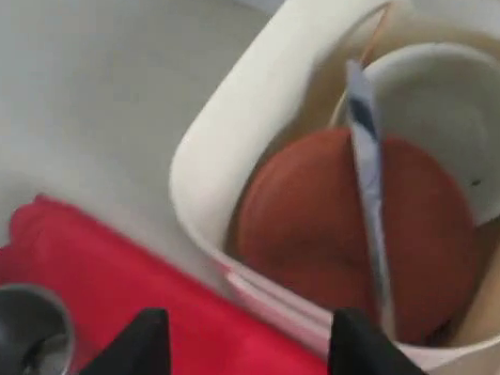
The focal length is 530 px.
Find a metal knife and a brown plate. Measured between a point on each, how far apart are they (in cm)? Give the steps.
Metal knife: at (371, 189), depth ≈ 33.2 cm
Brown plate: at (334, 232), depth ≈ 34.9 cm
Difference in the image plane ≈ 3.4 cm
Depth difference = 34.9 − 33.2 = 1.7 cm
Total distance = √(difference in the image plane² + depth difference²) = √(3.4² + 1.7²) = 3.8 cm
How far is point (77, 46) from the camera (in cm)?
51.0
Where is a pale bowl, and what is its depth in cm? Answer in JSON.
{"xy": [465, 124], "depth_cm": 37.1}
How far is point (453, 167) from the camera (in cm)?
37.9
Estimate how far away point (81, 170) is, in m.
0.441
